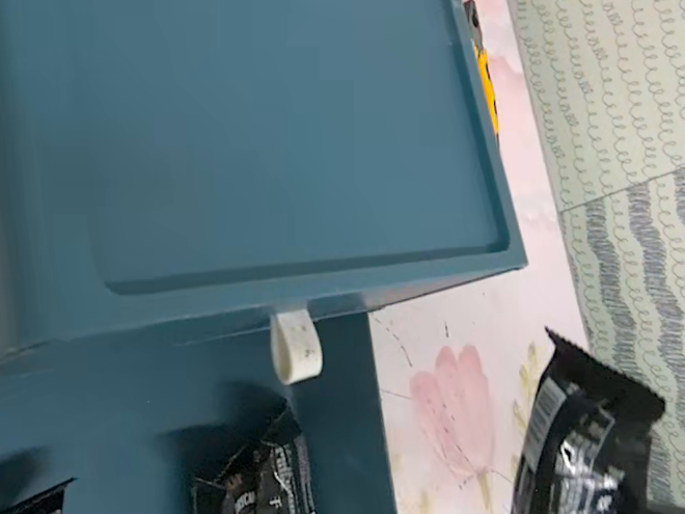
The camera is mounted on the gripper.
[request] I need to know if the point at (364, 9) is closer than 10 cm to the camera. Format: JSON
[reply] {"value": false}
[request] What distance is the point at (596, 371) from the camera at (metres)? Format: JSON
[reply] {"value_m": 0.235}
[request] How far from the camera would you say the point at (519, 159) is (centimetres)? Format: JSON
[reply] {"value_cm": 74.9}
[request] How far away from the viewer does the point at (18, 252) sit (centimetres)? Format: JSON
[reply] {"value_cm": 14.0}
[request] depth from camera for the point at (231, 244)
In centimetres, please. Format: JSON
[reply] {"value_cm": 17.3}
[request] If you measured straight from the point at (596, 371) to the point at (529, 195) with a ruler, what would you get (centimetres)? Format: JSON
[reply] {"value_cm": 53.1}
